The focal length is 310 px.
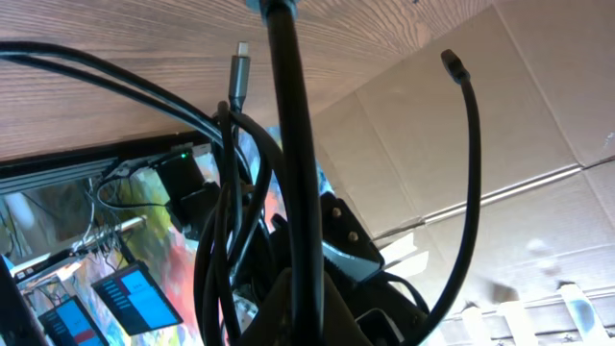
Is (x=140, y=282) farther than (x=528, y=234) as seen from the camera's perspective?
Yes

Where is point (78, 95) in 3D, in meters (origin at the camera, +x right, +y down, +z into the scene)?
(-0.204, -0.069, 0.275)

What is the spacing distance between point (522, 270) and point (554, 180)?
0.255 metres

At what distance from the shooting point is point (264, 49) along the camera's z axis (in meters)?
0.367

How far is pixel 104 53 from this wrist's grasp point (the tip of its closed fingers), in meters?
0.248

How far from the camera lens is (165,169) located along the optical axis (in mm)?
482

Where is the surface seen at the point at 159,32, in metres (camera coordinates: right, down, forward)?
(-0.118, -0.113, 0.247)

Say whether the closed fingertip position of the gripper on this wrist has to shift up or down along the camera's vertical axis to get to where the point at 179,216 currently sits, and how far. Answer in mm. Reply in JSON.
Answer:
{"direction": "down", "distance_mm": 30}

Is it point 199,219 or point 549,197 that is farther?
point 549,197

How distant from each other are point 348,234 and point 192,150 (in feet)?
1.301

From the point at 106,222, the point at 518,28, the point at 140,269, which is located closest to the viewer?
the point at 518,28

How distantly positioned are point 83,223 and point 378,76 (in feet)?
4.341

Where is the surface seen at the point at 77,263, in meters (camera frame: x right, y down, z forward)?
(-1.376, 0.538, 1.841)

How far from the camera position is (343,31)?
431 mm

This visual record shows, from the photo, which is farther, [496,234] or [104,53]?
[496,234]

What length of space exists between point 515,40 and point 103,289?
203.8 centimetres

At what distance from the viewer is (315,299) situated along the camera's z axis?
67 mm

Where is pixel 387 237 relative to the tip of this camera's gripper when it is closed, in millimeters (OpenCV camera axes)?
(249, 168, 883)

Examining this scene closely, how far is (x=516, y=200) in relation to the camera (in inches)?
31.08

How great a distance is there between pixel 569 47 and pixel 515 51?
99 mm

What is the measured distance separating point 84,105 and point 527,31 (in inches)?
33.68

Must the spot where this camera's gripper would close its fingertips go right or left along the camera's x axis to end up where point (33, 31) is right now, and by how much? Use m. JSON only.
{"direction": "left", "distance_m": 0.168}

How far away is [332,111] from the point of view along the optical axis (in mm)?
964

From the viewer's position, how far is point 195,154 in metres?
0.569

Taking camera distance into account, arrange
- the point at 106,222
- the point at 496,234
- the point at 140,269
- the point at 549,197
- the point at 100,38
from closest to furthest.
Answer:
the point at 100,38 → the point at 549,197 → the point at 496,234 → the point at 106,222 → the point at 140,269

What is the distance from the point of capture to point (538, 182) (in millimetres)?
758

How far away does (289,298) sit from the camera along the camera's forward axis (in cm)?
7.1
